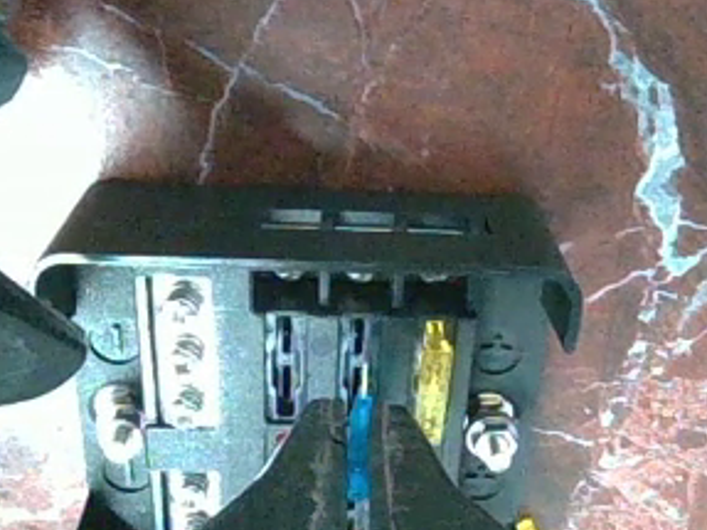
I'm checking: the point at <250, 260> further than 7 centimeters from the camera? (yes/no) yes
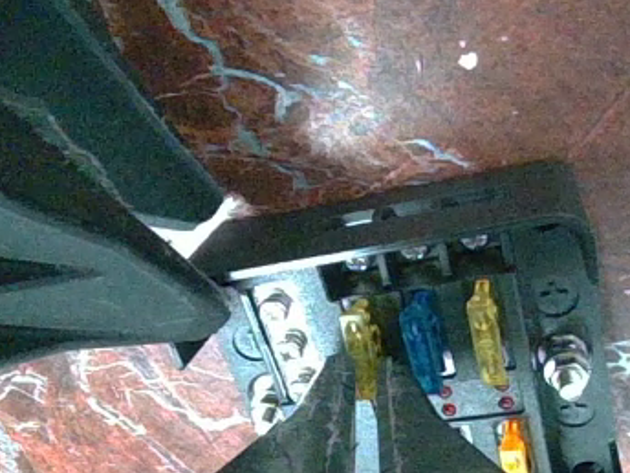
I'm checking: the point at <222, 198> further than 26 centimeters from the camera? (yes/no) no
